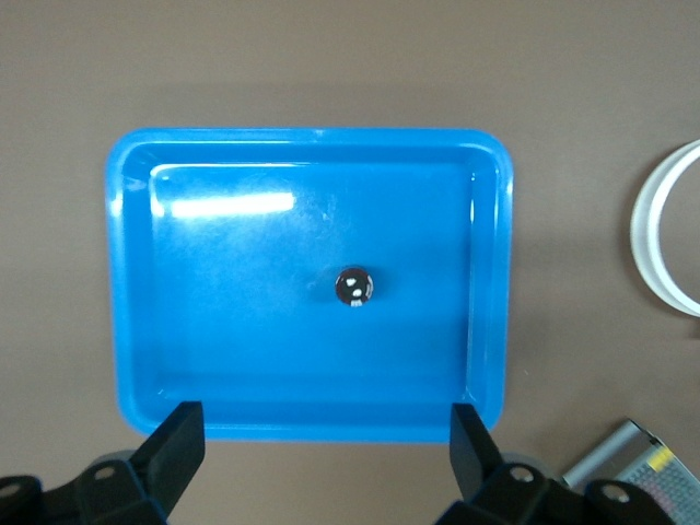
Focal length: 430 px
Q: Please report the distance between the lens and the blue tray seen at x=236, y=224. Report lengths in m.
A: Approximately 0.377 m.
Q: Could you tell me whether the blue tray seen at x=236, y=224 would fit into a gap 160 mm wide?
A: No.
